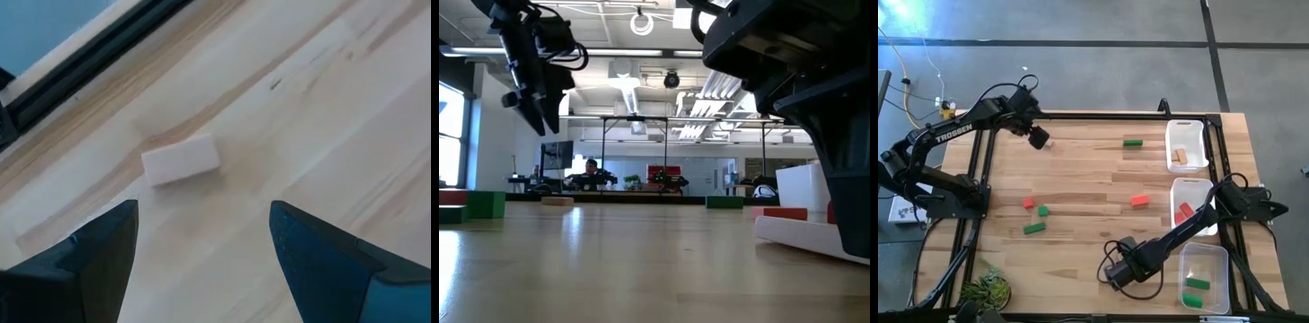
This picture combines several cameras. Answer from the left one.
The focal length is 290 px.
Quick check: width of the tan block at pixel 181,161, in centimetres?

3.0cm

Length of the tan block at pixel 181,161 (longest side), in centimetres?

6.2cm

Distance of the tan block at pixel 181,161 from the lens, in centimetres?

24.0cm

